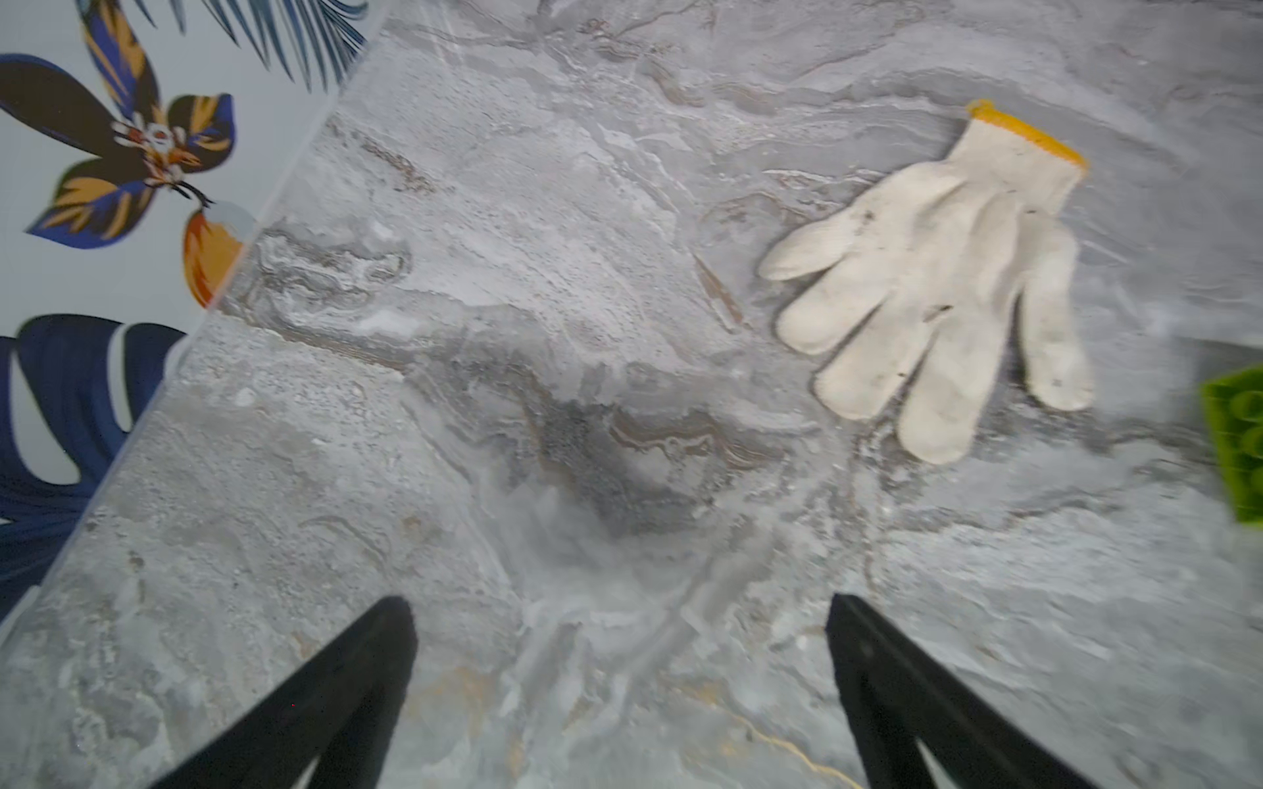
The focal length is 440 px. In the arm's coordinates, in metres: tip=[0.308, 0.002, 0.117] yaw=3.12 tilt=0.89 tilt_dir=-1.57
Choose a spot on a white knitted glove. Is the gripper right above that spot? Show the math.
White knitted glove: at (937, 286)
Where the gripper would land: (629, 604)
Offset right in the image ~ 0.166 m
Offset up in the image ~ 0.142 m
Image right, in the arm's axes = (cos(yaw), sin(yaw)) = (cos(3.12), sin(3.12)) = (-1.000, 0.022)
Image up, in the arm's axes = (-sin(yaw), cos(yaw)) = (-0.022, -1.000)
Move = offset right * image right + offset up * image up = 0.166 * (-1.000, 0.022) + 0.142 * (-0.022, -1.000) = (-0.169, -0.138) m
Goal = tip + move = (0.308, 0.002) + (-0.169, -0.138) = (0.139, -0.136) m
Length of the move = sqrt((-0.169)**2 + (-0.138)**2) = 0.218 m
Lined up (within 0.02 m)? 0.218 >= 0.02, so no
